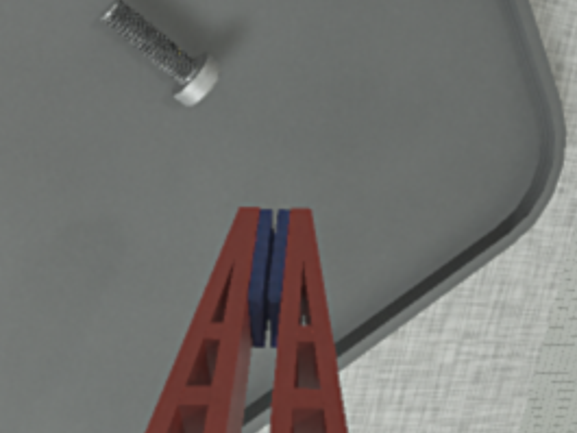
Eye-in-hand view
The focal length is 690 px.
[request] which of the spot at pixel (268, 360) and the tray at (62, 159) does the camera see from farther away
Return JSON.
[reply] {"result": "spot at pixel (268, 360)"}
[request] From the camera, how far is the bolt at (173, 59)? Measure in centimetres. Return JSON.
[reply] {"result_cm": 18.5}
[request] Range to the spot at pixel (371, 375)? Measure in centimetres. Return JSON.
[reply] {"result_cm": 26.0}
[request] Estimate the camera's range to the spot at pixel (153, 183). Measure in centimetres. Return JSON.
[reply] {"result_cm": 20.5}
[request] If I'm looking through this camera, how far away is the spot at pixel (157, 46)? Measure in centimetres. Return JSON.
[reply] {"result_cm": 18.3}
